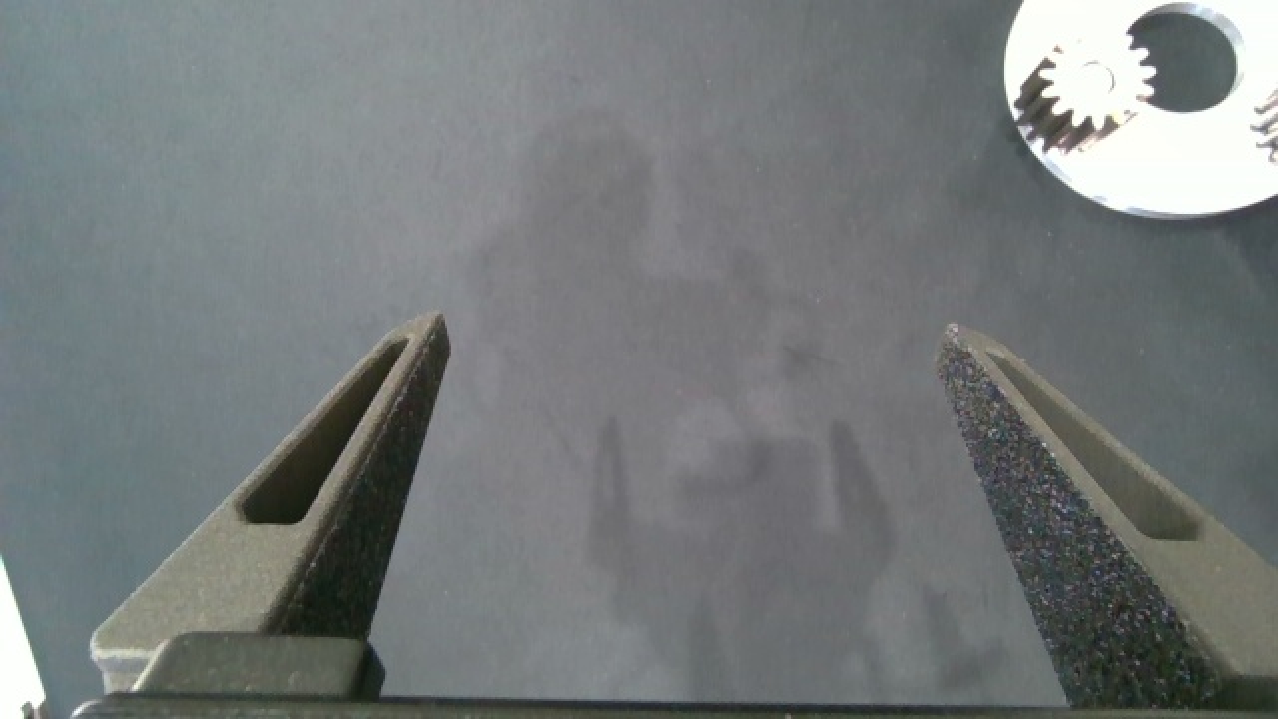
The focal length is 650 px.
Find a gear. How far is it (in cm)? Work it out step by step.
Pixel: (1085, 90)
Endpoints: (1056, 47), (1110, 131)
Size in pixels = √((1110 - 1056)² + (131 - 47)²) = 100 px
Physical size ≈ 4.0 cm
Depth = focal length · physical size / size in pixels = 650 · 4.0 / 100 = 26.0 cm
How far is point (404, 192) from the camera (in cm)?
32.4
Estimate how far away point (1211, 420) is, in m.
0.27
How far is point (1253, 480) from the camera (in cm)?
26.1
